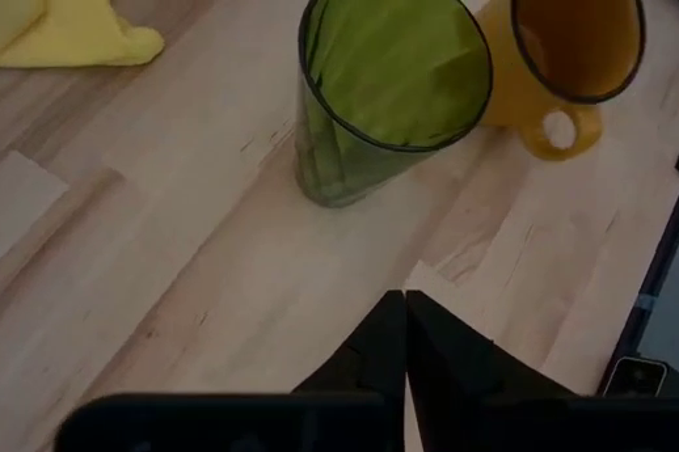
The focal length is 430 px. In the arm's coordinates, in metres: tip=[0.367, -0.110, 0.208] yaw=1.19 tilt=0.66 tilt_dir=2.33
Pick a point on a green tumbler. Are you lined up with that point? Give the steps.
Green tumbler: pixel (396, 67)
Spot straight below the gripper: (292, 334)
Offset right in the image ≈ 0.036 m
Offset up in the image ≈ 0.146 m
Image right, in the arm's axes = (cos(yaw), sin(yaw)) = (cos(1.19), sin(1.19)) = (0.372, 0.928)
Image up, in the arm's axes = (-sin(yaw), cos(yaw)) = (-0.928, 0.372)
Move = offset right × image right + offset up × image up = 0.036 × (0.372, 0.928) + 0.146 × (-0.928, 0.372) = (-0.122, 0.088) m
Target = tip + move = (0.367, -0.110) + (-0.122, 0.088) = (0.245, -0.022) m
Distance to move = √((-0.122)² + 0.088²) = 0.150 m
Lined up (within 0.02 m)? 0.150 ≥ 0.02, so no
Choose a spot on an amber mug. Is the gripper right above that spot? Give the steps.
Amber mug: pixel (565, 43)
Spot straight below the gripper: (292, 334)
Offset right in the image ≈ 0.194 m
Offset up in the image ≈ 0.225 m
Image right, in the arm's axes = (cos(yaw), sin(yaw)) = (cos(1.19), sin(1.19)) = (0.372, 0.928)
Image up, in the arm's axes = (-sin(yaw), cos(yaw)) = (-0.928, 0.372)
Move = offset right × image right + offset up × image up = 0.194 × (0.372, 0.928) + 0.225 × (-0.928, 0.372) = (-0.137, 0.264) m
Target = tip + move = (0.367, -0.110) + (-0.137, 0.264) = (0.230, 0.154) m
Distance to move = √((-0.137)² + 0.264²) = 0.297 m
Lined up (within 0.02 m)? 0.297 ≥ 0.02, so no
